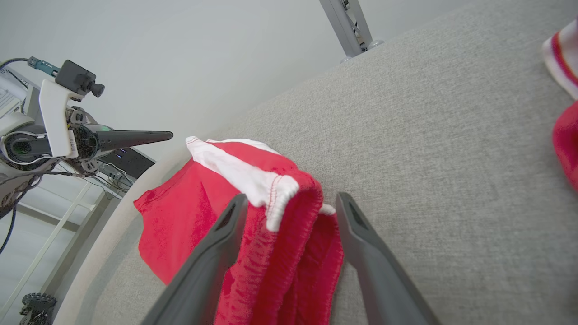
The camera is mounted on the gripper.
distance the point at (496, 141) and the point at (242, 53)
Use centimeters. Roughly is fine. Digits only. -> 60
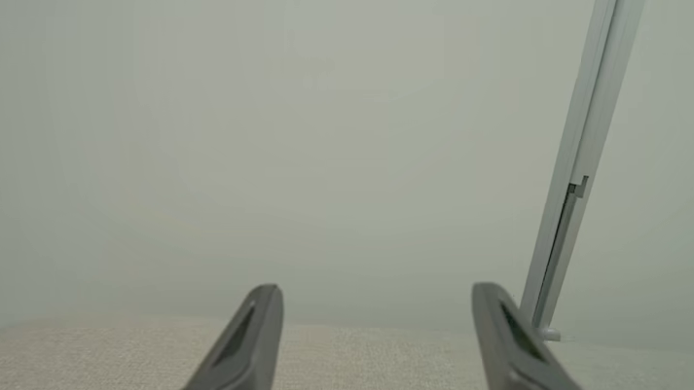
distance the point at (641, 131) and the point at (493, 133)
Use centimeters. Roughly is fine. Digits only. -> 24
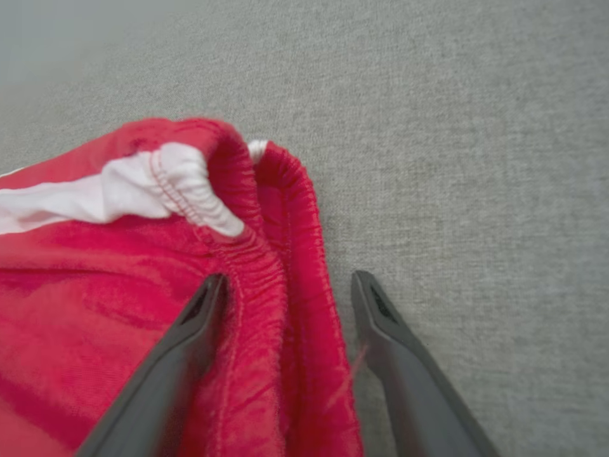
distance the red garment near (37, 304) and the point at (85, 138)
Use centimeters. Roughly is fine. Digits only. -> 12
